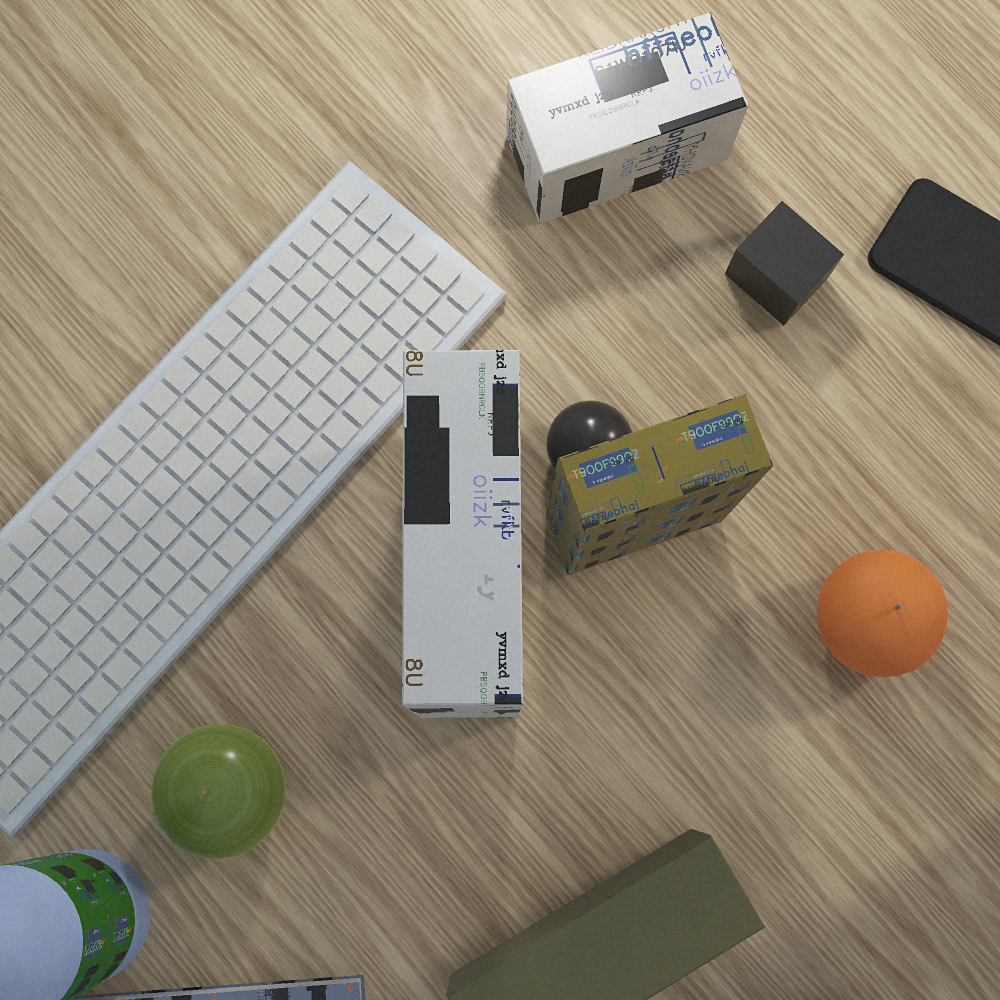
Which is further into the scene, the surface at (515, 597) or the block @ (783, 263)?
the block @ (783, 263)
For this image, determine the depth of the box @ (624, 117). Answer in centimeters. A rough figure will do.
90 cm
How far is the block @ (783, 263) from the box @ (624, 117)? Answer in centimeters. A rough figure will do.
13 cm
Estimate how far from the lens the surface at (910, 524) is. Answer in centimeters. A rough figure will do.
94 cm
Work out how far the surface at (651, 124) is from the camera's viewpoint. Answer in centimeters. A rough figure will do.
90 cm
